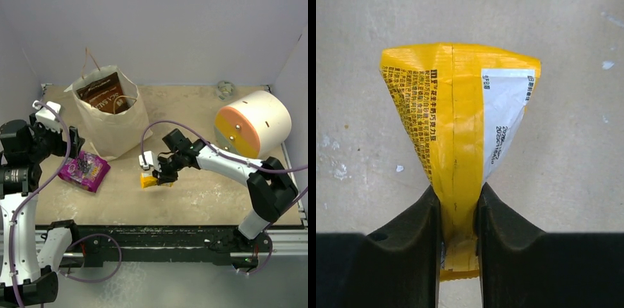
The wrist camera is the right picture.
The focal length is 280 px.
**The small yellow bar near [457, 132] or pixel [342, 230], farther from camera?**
pixel [342, 230]

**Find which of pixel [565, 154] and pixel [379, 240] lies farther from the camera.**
pixel [565, 154]

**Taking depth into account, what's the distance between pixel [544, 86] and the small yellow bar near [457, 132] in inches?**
4

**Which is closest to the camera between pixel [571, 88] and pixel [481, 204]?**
pixel [481, 204]

